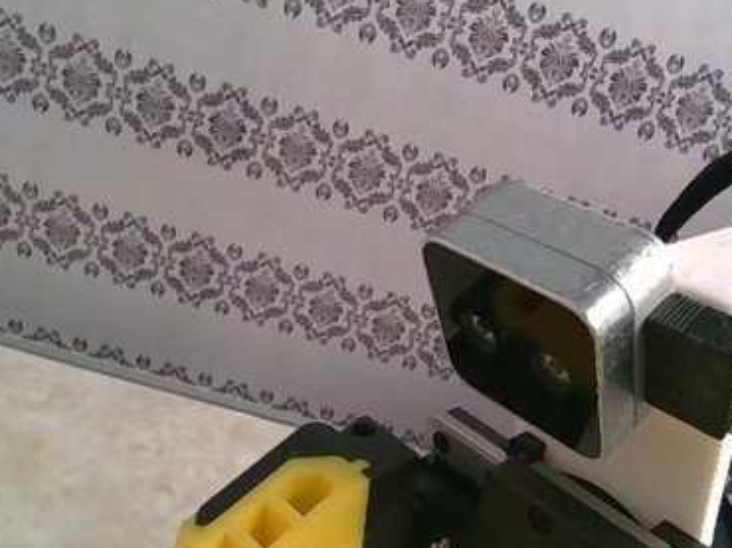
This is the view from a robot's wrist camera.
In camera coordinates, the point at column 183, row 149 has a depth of 0.67 m.
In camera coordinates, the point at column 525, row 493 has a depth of 0.16 m.
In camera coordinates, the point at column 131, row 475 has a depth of 0.55 m.
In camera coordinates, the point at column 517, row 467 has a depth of 0.17 m.
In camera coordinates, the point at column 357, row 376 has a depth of 0.74 m.
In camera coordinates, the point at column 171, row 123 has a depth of 0.67 m.
